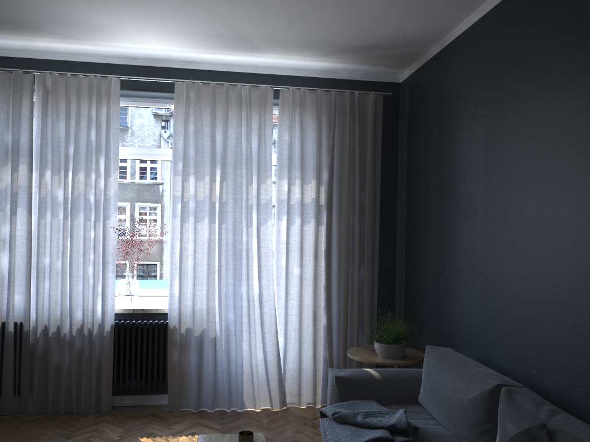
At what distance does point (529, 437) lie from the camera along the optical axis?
2.04 metres

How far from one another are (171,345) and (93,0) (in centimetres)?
267

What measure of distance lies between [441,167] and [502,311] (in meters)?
1.29

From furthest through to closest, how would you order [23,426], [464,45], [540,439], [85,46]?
[85,46] → [23,426] → [464,45] → [540,439]

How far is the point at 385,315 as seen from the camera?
15.6 feet

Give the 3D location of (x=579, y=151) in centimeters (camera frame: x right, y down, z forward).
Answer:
(133, -37, 240)

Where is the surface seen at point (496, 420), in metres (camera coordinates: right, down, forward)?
(0.99, 0.94, 2.52)

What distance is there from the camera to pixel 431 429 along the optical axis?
2872 millimetres

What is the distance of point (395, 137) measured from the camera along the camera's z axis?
4.79m

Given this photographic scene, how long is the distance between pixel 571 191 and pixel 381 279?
246 centimetres

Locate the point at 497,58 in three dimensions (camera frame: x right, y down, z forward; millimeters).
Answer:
(1238, -1045, 3123)

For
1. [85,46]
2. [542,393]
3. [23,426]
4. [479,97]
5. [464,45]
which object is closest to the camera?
[542,393]

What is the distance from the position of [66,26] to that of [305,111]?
6.42 ft

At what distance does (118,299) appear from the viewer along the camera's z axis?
4405 mm

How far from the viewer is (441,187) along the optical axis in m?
3.87

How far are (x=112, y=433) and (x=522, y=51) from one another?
12.3 ft

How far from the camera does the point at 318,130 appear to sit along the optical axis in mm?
4486

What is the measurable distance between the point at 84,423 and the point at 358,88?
3666 mm

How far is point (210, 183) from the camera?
435 cm

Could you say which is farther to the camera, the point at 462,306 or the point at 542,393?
the point at 462,306

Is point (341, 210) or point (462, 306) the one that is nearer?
point (462, 306)

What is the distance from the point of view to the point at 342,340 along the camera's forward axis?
176 inches

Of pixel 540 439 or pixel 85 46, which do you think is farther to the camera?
pixel 85 46
